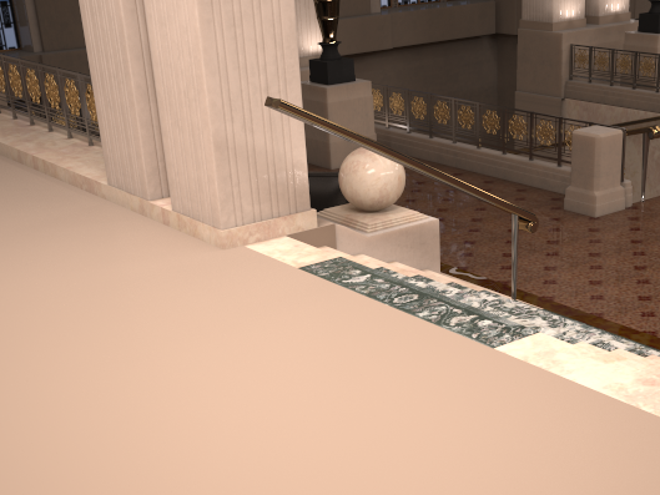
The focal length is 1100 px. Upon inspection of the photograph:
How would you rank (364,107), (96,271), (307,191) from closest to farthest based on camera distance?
1. (96,271)
2. (307,191)
3. (364,107)

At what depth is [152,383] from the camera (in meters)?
5.33

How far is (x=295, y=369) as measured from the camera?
539 cm

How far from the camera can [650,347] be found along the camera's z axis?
7.45 m

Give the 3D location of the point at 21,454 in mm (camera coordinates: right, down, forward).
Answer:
(-1305, 878, 4697)

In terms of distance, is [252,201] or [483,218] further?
[483,218]

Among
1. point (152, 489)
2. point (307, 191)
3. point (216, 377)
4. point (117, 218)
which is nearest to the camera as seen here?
point (152, 489)

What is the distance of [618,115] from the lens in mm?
16699

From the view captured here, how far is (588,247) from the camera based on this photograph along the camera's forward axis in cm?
1019

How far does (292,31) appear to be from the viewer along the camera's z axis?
291 inches

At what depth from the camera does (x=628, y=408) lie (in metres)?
4.73

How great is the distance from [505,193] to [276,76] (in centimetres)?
535

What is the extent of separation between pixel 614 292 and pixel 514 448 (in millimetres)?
4844

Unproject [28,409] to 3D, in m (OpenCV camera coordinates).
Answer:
(-1.39, 0.75, 5.14)

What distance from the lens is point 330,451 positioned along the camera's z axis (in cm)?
452

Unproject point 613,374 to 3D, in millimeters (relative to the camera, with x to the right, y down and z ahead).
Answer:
(1335, 590, 5088)

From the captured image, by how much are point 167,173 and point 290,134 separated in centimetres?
94

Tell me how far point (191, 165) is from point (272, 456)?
11.0ft

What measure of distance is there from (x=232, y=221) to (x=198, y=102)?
2.51 feet

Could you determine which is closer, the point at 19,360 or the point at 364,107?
the point at 19,360

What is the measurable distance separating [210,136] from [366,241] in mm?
1453

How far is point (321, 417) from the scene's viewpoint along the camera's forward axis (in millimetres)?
4852
